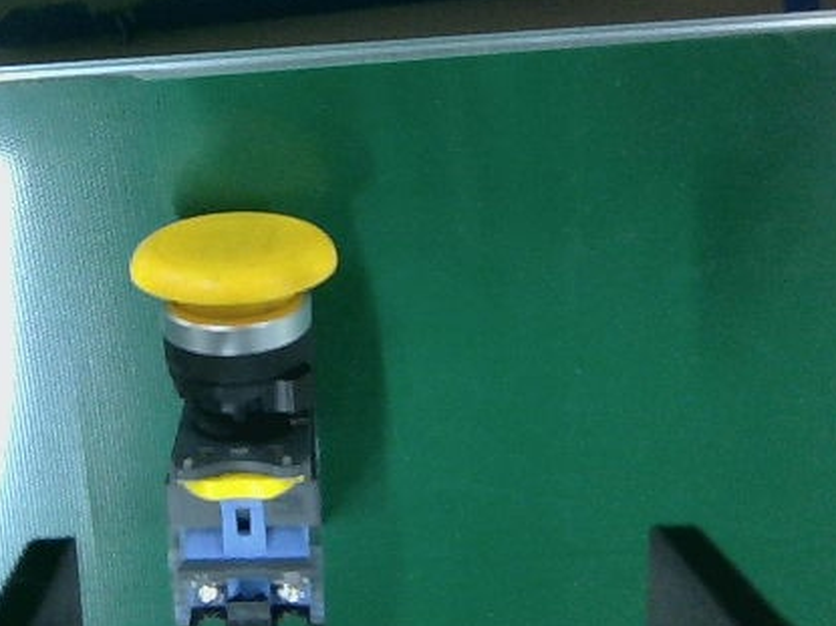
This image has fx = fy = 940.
In the photo, the yellow button at (218,264) is found to the left of the gripper.
Depth-wise, along the approach, the yellow button at (218,264) lies in front of the fingers by 2 centimetres.
